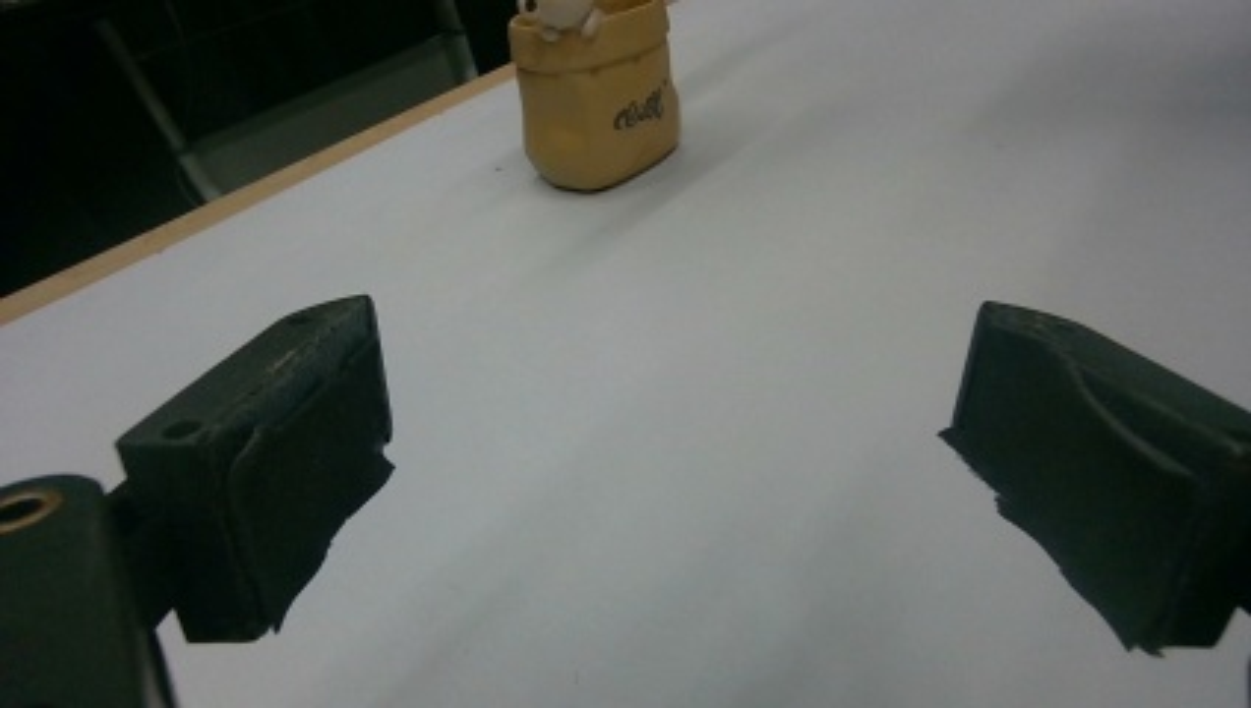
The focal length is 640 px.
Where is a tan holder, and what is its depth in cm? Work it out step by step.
Location: (597, 101)
Endpoints: (521, 100), (674, 83)
Apparent span = √((674 - 521)² + (100 - 83)²) = 154 px
Real span ≈ 7.7 cm
Depth = focal length × real span / apparent span = 640 × 7.7 / 154 = 32.0 cm
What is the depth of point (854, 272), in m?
0.24
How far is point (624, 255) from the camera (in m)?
0.28
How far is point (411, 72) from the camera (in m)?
1.77
